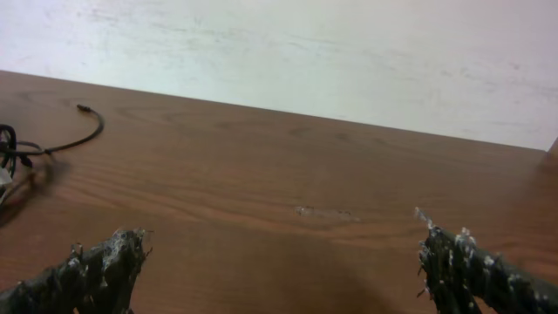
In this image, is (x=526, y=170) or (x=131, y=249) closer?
(x=131, y=249)

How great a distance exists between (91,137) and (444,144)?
0.635 metres

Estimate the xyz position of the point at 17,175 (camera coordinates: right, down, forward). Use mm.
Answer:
(-321, 25, 348)

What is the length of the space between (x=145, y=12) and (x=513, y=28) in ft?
2.145

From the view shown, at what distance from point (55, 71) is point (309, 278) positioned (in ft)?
2.187

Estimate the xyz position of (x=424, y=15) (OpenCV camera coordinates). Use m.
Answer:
(0.253, -0.241, 0.481)

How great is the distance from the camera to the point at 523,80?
1.719ft

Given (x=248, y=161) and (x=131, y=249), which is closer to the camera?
(x=131, y=249)

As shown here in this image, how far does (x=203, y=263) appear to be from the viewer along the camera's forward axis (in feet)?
0.897

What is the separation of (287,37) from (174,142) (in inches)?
10.84

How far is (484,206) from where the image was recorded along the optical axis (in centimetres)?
40.4

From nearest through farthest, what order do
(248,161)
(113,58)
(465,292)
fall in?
(465,292) → (248,161) → (113,58)

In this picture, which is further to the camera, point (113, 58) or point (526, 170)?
point (113, 58)

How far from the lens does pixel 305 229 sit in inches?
12.80

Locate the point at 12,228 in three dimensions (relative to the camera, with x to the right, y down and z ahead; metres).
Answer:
(-0.266, 0.073, 0.283)

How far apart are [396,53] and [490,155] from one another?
0.273 m

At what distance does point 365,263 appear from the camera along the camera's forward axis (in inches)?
11.59

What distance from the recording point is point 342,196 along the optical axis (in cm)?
38.4

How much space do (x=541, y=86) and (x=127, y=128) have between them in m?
0.753

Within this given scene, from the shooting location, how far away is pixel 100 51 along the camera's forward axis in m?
0.565

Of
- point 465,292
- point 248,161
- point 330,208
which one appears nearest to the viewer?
point 465,292

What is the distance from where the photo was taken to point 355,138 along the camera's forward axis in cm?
53.6

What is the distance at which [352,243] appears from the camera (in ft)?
1.035
